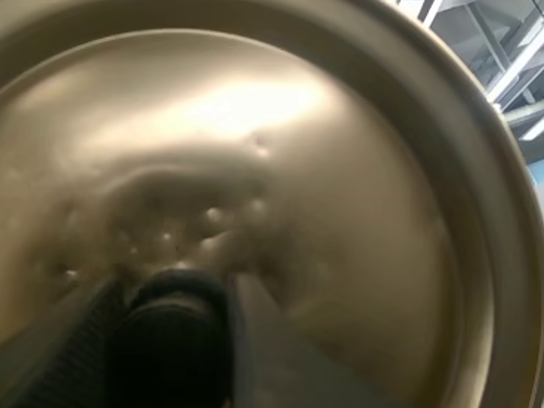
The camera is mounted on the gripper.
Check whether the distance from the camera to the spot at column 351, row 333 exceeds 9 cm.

Yes.

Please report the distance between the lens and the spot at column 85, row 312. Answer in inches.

Approximately 4.1 in.

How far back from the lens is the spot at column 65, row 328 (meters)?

Approximately 0.096 m.

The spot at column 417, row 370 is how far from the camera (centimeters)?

Approximately 15.5 cm.

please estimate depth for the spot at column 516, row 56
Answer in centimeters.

Approximately 440.6 cm.

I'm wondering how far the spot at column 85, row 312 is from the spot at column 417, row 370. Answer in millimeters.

Approximately 91 mm.

